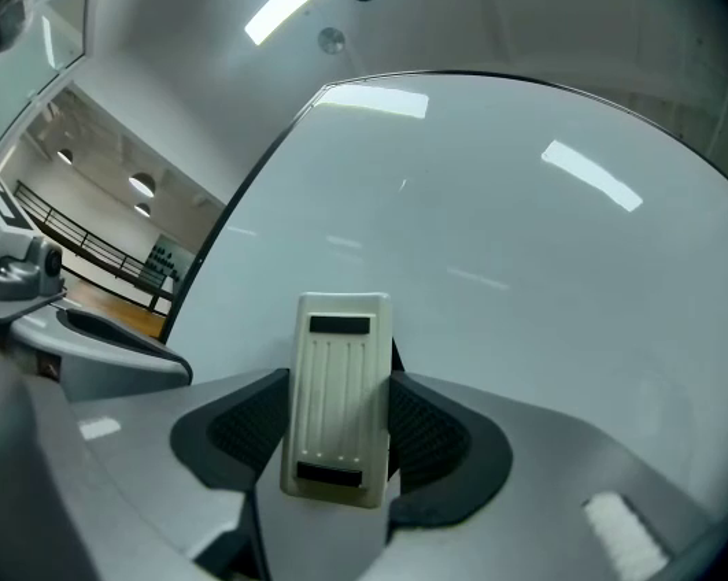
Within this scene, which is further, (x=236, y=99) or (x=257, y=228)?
(x=236, y=99)

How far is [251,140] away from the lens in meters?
1.793

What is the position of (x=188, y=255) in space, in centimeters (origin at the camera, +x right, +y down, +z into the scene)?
(-507.4, -94.2, 474.9)

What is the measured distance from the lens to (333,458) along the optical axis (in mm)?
90

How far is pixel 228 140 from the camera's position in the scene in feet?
5.662

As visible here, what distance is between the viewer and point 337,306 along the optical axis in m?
0.104

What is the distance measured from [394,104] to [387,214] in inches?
9.41

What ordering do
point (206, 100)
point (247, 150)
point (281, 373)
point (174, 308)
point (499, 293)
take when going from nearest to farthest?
point (281, 373) → point (499, 293) → point (174, 308) → point (206, 100) → point (247, 150)

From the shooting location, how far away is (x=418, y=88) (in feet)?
0.885

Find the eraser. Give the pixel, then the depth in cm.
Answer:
(339, 396), 9.8 cm

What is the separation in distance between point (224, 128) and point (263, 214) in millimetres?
2566

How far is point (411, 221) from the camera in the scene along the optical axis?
0.600ft

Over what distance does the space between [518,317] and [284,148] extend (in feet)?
1.237

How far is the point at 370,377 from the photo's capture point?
99 millimetres

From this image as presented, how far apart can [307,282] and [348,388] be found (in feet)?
0.361

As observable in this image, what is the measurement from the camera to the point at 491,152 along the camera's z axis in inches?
7.40

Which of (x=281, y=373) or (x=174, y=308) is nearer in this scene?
(x=281, y=373)

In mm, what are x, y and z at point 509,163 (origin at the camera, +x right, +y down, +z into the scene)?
(159, -130, 178)
